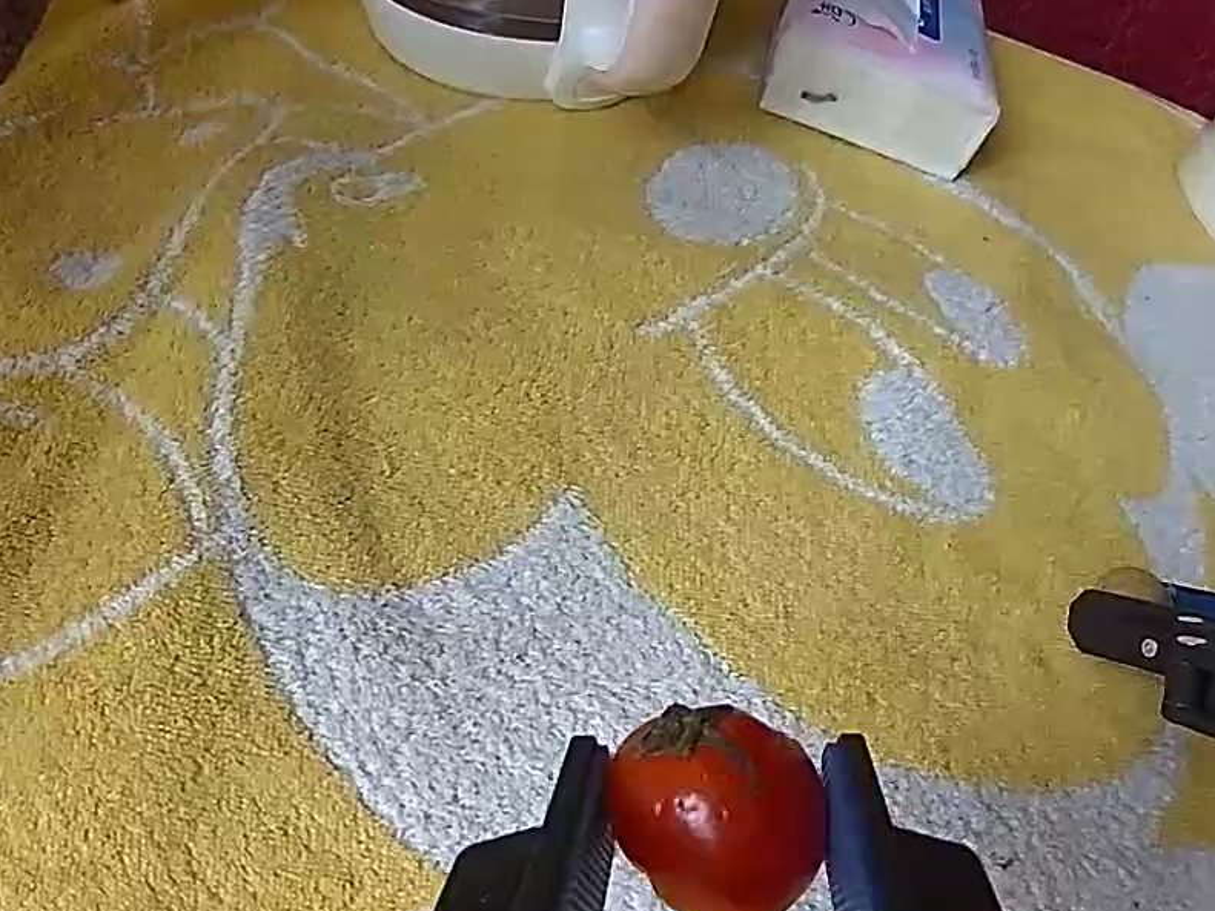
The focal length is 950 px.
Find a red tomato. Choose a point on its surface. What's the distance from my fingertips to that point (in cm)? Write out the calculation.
Where the fingertips would meet: pixel (713, 769), depth ≈ 13.1 cm
Red tomato: pixel (711, 801), depth ≈ 11.0 cm
Ahead = object depth − fingertip depth = 11.0 − 13.1 = -2.1 cm
Right of the fingertips ≈ 0.0 cm
Down from the fingertips ≈ -0.2 cm
Total distance = √(ahead² + right² + down²) = √((-2.1)² + 0.0² + (-0.2)²) = 2.1 cm
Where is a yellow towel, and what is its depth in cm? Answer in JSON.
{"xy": [284, 433], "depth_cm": 22.9}
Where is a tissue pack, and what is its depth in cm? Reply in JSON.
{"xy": [882, 39], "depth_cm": 33.6}
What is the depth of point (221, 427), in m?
0.223
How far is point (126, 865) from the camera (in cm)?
16.9
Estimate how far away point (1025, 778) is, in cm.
24.7
